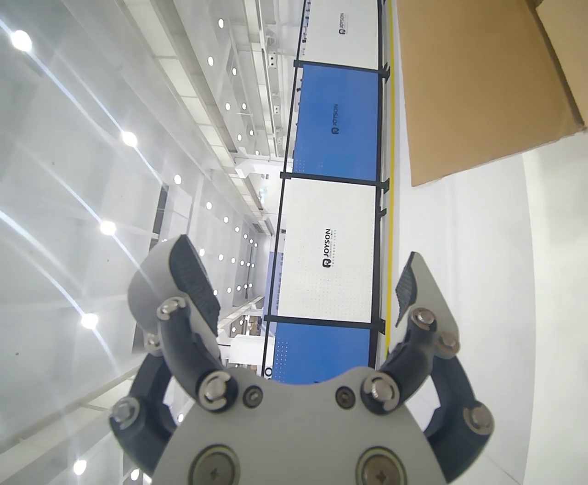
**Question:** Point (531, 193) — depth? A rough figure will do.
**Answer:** 1 foot

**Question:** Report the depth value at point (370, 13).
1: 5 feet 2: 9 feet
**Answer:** 2

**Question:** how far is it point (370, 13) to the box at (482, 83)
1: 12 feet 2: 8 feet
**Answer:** 1

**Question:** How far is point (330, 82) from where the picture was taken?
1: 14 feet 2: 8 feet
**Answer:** 2

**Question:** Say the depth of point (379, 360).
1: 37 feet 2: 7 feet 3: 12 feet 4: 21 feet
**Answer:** 2

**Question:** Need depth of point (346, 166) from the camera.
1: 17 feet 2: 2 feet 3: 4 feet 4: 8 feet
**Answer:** 4

